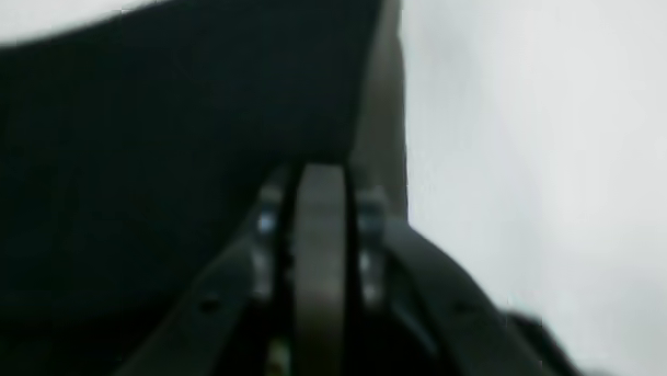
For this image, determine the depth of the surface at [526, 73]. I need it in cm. 17.3 cm
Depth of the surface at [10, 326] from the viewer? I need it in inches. 7.4 in
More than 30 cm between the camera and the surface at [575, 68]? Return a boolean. false
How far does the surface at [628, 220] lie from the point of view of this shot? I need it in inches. 6.2 in
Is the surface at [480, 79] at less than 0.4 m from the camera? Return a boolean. true
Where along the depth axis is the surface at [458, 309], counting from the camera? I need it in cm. 8.3 cm
